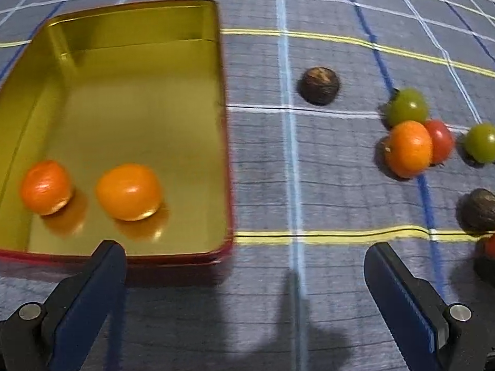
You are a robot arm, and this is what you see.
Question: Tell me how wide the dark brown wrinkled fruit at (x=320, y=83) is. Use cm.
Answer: About 3.3 centimeters

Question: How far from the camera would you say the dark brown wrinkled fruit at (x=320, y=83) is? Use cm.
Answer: About 25.4 centimeters

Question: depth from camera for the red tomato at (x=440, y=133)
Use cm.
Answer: About 21.6 centimeters

